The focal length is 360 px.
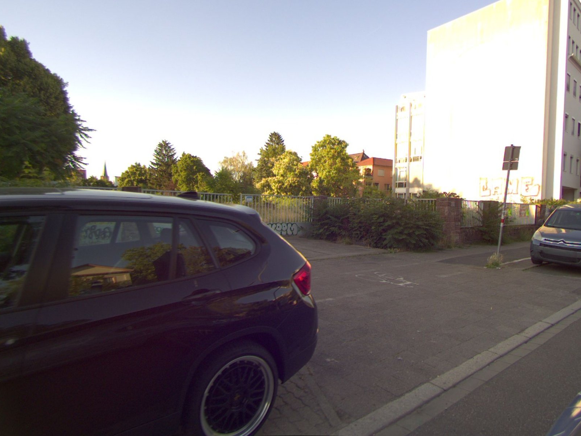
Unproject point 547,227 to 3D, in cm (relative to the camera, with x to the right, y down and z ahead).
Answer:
(721, 26, 990)

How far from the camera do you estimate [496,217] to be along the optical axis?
47.9 feet

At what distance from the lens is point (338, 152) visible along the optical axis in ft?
211

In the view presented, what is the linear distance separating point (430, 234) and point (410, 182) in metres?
43.3

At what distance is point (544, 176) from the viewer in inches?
1271

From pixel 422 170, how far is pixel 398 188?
476cm

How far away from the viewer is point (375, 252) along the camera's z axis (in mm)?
10496

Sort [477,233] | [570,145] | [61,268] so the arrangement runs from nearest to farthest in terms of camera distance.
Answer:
1. [61,268]
2. [477,233]
3. [570,145]

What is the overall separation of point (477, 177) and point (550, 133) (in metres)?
7.30

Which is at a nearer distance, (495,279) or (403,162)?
(495,279)

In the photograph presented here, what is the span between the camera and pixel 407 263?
910 centimetres

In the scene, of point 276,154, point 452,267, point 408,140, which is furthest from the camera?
point 276,154

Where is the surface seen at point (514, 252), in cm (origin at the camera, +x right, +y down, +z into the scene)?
(743, 111, 1178)

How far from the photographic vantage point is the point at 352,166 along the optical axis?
5910 cm

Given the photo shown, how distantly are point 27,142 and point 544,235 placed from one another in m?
15.8

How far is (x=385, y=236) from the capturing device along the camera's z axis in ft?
39.7

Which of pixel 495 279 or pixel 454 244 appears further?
pixel 454 244

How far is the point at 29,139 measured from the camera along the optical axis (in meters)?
12.2

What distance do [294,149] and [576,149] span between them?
4794 centimetres

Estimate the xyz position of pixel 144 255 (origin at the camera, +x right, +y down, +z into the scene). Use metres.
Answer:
(-1.13, 0.28, 2.84)

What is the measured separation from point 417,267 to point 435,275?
29.7 inches

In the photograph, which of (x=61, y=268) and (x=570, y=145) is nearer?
(x=61, y=268)

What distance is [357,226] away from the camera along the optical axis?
514 inches
